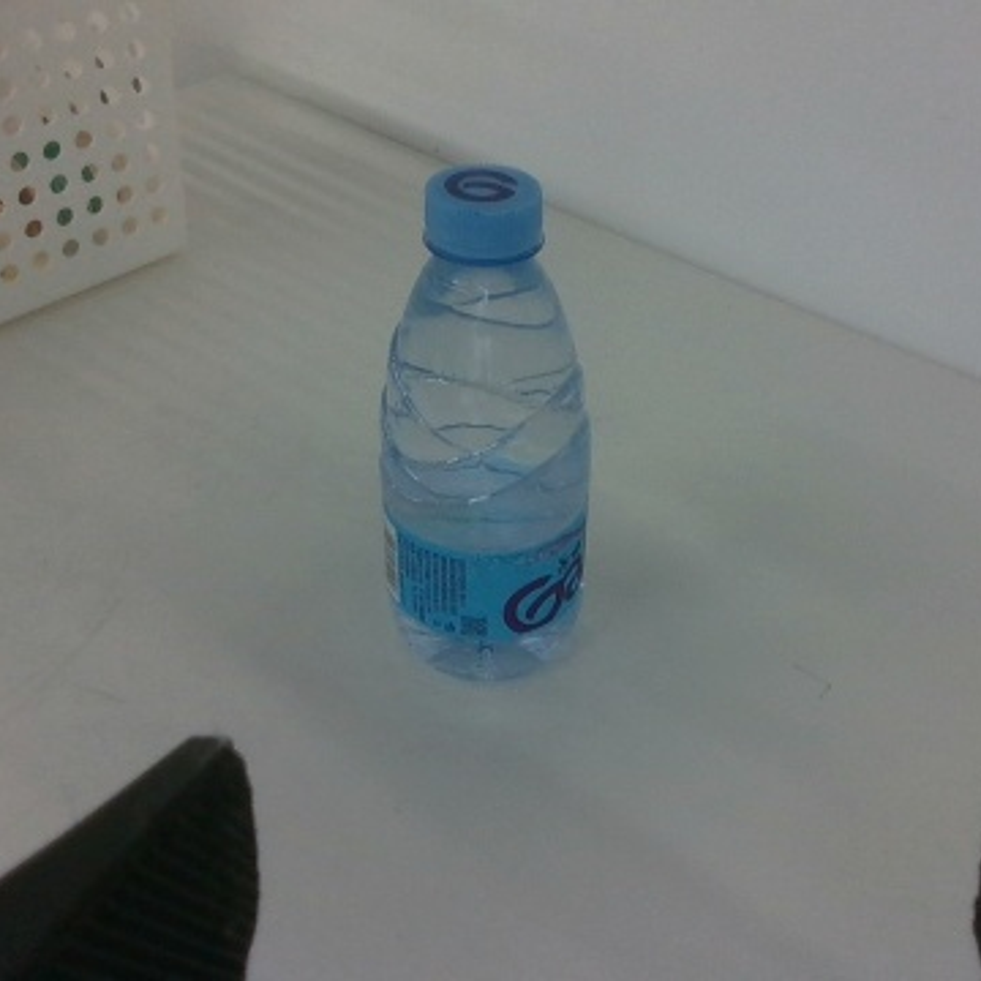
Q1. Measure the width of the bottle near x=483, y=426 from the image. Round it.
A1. 6 centimeters

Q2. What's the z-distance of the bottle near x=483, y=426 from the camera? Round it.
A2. 34 centimeters

